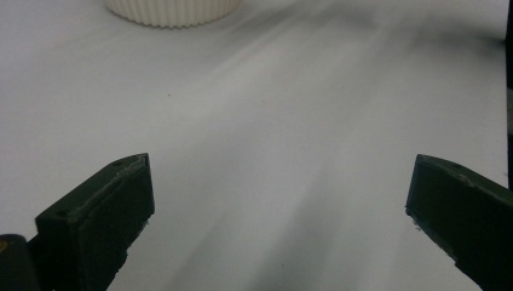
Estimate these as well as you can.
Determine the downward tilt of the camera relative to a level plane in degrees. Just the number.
52
